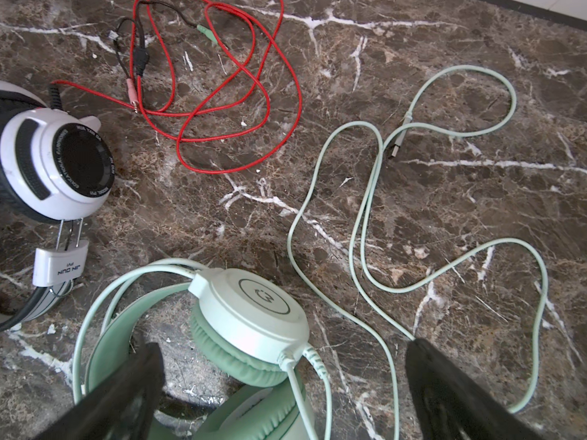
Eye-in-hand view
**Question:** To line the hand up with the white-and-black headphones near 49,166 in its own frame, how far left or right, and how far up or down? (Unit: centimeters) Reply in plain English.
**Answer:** You'd move 18.2cm left and 2.3cm up.

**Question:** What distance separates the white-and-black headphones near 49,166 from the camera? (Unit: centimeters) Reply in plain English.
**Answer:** Roughly 20.1cm from the viewpoint.

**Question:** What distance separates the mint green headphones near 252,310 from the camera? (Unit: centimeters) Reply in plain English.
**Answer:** Roughly 19.4cm from the viewpoint.

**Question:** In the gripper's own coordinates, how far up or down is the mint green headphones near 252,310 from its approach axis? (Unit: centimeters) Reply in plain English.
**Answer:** The gripper should go 6.5cm down.

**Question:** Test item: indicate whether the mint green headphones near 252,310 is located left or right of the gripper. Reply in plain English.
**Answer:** My answer: left.

